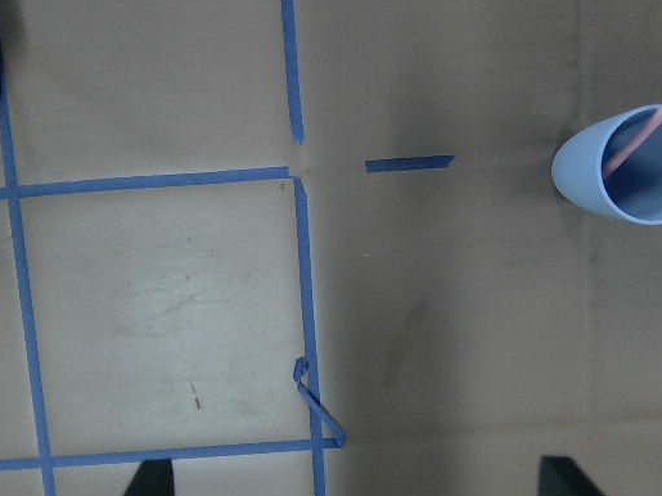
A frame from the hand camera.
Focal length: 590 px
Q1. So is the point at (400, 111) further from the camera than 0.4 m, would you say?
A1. yep

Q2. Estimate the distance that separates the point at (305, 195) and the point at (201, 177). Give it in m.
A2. 0.088 m

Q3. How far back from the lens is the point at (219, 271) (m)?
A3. 0.502 m

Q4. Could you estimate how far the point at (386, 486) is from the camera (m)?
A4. 0.531 m

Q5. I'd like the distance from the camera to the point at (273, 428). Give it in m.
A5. 0.521 m

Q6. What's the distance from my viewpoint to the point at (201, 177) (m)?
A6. 0.491 m

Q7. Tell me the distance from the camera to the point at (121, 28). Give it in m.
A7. 0.474 m

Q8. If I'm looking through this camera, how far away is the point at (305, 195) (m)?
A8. 0.496 m

